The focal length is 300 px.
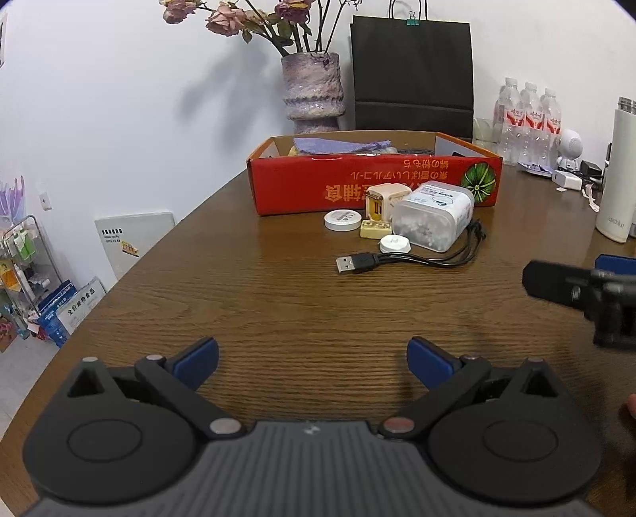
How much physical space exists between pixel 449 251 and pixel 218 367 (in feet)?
0.720

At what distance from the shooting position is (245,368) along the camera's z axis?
0.544 feet

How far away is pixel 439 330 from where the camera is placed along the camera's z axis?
17.9 centimetres

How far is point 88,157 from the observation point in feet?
2.602

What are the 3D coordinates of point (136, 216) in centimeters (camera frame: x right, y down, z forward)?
(-61.5, -17.2, 88.9)

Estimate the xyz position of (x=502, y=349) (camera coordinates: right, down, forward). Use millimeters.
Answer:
(120, 53, 157)

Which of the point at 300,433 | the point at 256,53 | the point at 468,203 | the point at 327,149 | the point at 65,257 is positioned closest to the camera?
the point at 300,433

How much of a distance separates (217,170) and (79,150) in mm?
616

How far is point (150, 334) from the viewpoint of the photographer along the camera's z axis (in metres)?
0.193

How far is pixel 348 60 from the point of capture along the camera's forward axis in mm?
568

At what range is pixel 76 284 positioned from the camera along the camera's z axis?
3.866 feet

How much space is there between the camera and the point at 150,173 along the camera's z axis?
804mm

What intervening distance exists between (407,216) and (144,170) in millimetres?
866

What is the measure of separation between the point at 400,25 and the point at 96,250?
4.324 ft

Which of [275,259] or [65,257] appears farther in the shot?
[65,257]

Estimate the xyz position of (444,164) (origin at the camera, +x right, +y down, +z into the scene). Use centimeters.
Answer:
(15.4, -12.0, 31.4)

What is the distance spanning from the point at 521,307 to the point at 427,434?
0.599 feet

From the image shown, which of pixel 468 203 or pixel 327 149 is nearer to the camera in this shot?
pixel 468 203

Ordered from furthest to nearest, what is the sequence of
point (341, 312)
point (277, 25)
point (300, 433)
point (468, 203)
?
point (277, 25) → point (468, 203) → point (341, 312) → point (300, 433)

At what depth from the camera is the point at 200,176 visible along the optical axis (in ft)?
2.597

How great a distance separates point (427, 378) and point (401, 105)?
1.862 feet

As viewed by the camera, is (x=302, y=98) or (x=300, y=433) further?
(x=302, y=98)

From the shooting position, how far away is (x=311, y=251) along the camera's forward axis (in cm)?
27.7
